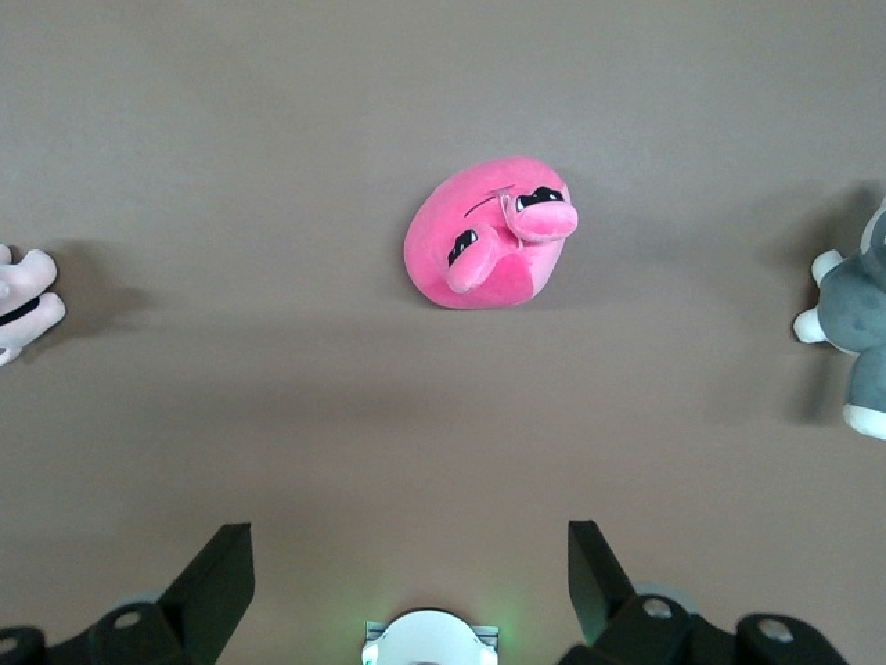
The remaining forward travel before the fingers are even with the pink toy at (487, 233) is 30 cm.
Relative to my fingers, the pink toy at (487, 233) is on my right.
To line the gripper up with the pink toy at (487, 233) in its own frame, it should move 5 cm right and 11 cm up.
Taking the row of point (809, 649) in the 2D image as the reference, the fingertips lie above it.
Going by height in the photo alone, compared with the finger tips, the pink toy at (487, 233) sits higher.
